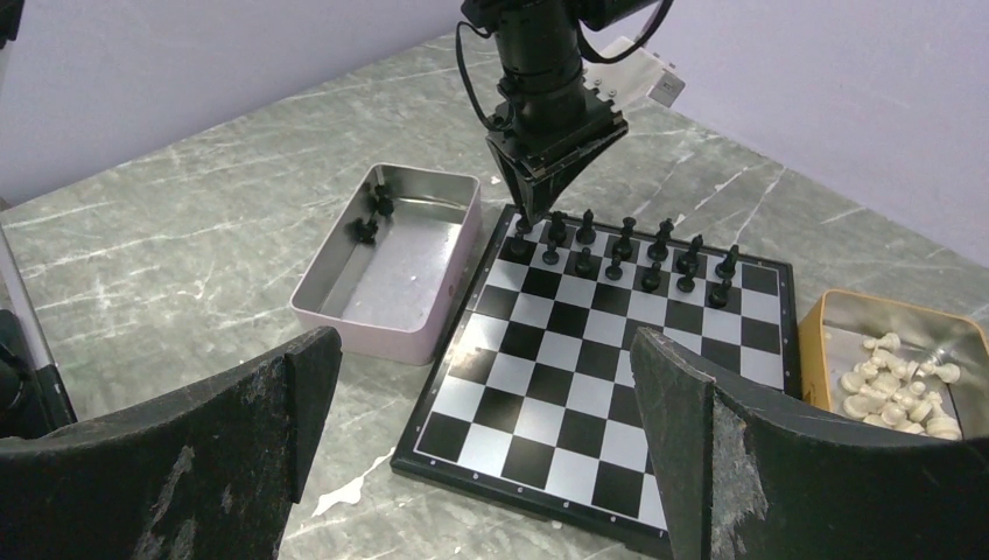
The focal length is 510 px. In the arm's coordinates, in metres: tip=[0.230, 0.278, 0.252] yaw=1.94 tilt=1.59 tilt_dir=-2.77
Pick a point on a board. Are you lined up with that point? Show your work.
Board: pixel (524, 434)
Where the gripper would land if it went straight down: (492, 549)
Gap right in the picture ≈ 0.022 m
Gap up in the picture ≈ 0.072 m
Picture right, in the arm's axes = (cos(yaw), sin(yaw)) = (cos(1.94), sin(1.94)) = (-0.361, 0.933)
Picture up, in the arm's axes = (-sin(yaw), cos(yaw)) = (-0.933, -0.361)
Move = gap right · picture right + gap up · picture up = 0.022 · (-0.361, 0.933) + 0.072 · (-0.933, -0.361) = (-0.075, -0.005) m
Target = tip + move = (0.230, 0.278) + (-0.075, -0.005) = (0.155, 0.273) m
Length of the move = √((-0.075)² + (-0.005)²) = 0.075 m
Lined up (within 0.02 m)? 0.075 ≥ 0.02, so no
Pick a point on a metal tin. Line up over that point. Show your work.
Metal tin: pixel (376, 288)
Where the gripper would land if it went straight down: (492, 549)
Gap right in the picture ≈ -0.111 m
Gap up in the picture ≈ 0.217 m
Picture right, in the arm's axes = (cos(yaw), sin(yaw)) = (cos(1.94), sin(1.94)) = (-0.361, 0.933)
Picture up, in the arm's axes = (-sin(yaw), cos(yaw)) = (-0.933, -0.361)
Move = gap right · picture right + gap up · picture up = -0.111 · (-0.361, 0.933) + 0.217 · (-0.933, -0.361) = (-0.162, -0.182) m
Target = tip + move = (0.230, 0.278) + (-0.162, -0.182) = (0.068, 0.096) m
Length of the move = √((-0.162)² + (-0.182)²) = 0.244 m
Lined up already (within 0.02 m)? 0.244 ≥ 0.02, so no
